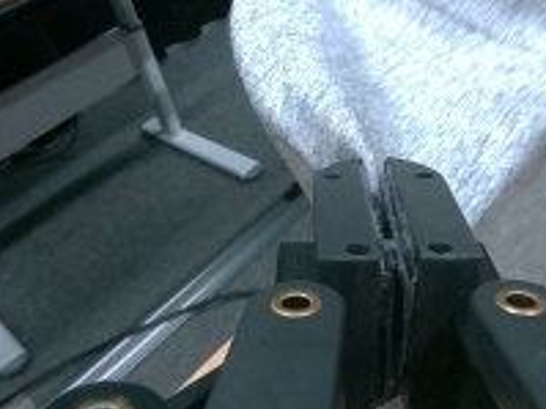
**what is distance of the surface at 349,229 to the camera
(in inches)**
Around 3.7 inches.

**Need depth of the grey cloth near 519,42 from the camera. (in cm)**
The camera is 17.0 centimetres from the grey cloth near 519,42.

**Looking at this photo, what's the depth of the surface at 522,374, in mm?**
Depth: 60 millimetres.

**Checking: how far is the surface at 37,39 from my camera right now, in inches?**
It's 79.1 inches away.

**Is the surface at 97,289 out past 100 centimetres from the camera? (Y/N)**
Y

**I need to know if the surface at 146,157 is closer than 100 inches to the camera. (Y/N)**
Y

